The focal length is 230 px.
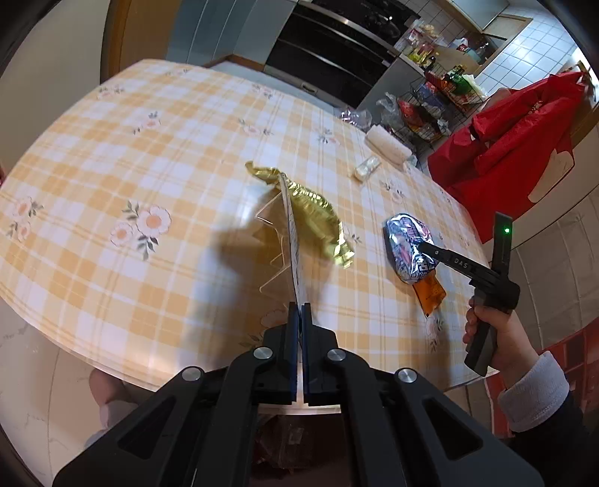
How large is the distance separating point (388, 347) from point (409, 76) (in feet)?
6.58

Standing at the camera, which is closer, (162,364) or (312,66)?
(162,364)

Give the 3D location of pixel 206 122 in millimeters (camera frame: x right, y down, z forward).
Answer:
(-146, -202, 307)

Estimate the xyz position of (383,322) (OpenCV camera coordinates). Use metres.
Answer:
(0.115, 0.098, 0.282)

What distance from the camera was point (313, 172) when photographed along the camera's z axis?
0.36 metres

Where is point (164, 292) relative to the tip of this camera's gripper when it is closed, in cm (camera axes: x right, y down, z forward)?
(-12.3, 0.5, 5.5)

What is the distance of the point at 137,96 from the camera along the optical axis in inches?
10.63

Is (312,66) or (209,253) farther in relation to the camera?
(312,66)

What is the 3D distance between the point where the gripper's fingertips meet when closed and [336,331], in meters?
0.14

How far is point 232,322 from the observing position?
0.667 feet

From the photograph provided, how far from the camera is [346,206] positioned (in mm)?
352

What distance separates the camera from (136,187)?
212 mm

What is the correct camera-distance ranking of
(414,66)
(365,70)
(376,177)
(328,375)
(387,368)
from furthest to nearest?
(365,70), (414,66), (376,177), (387,368), (328,375)

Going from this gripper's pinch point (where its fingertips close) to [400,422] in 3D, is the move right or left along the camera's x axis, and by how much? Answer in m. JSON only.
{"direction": "right", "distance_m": 0.032}

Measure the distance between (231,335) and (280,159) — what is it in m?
0.26

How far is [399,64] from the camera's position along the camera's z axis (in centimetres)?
125.7

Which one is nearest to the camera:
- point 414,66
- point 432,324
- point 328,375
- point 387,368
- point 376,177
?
point 328,375

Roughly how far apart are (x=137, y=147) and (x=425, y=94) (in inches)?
60.56

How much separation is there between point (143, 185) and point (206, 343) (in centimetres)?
19.0

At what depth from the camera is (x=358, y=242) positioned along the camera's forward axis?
0.33m

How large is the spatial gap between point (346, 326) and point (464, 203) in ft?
2.56

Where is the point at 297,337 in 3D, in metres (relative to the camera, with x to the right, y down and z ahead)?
(0.000, 0.038, 0.095)

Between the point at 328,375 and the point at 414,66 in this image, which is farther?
the point at 414,66

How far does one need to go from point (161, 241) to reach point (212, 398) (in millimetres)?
187

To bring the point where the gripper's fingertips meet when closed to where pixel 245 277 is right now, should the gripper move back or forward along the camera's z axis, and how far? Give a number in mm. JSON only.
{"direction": "forward", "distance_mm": 99}

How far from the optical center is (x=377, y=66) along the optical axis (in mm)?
1345

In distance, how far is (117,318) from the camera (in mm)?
153
